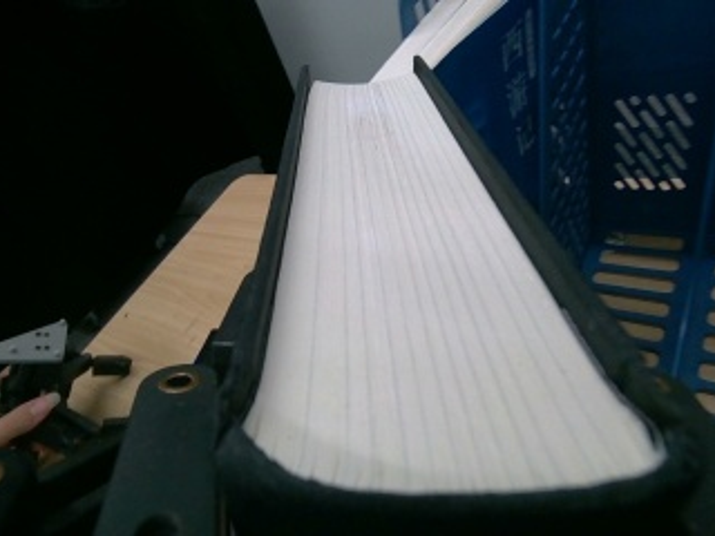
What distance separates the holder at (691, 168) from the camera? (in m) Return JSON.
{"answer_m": 0.371}

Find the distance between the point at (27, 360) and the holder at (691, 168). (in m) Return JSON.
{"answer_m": 0.585}

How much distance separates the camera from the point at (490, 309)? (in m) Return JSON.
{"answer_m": 0.080}

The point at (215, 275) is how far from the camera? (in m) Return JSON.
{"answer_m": 0.627}

